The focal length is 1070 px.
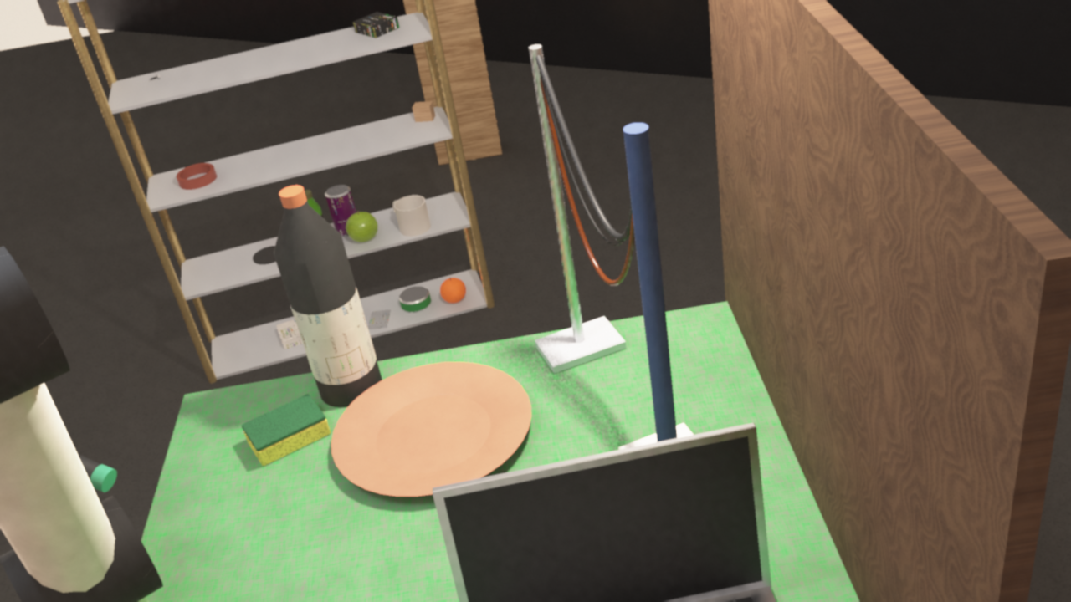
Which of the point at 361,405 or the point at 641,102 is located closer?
the point at 361,405

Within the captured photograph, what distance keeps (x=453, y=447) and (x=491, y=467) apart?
0.081m

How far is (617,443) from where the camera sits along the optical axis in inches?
51.82

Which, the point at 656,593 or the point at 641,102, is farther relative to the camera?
the point at 641,102

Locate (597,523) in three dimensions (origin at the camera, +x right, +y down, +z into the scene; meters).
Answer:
(0.060, 0.216, 1.035)

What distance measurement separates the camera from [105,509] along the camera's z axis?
982 mm

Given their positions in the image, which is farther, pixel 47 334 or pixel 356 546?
pixel 356 546

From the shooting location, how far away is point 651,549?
1.054m

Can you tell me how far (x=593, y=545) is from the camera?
1045 millimetres

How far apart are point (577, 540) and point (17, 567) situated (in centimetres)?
50.5

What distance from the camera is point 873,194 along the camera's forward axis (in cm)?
81.6

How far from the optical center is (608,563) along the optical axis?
1.055 metres

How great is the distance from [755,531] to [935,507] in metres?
0.285

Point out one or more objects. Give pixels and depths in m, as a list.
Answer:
- sponge [285, 429]: 1.383 m
- plate [431, 428]: 1.386 m

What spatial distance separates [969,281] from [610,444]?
2.306 ft

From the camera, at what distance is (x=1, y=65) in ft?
17.556

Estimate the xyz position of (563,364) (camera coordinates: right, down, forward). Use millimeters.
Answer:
(38, 85, 1446)

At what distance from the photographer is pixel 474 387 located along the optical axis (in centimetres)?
143.5
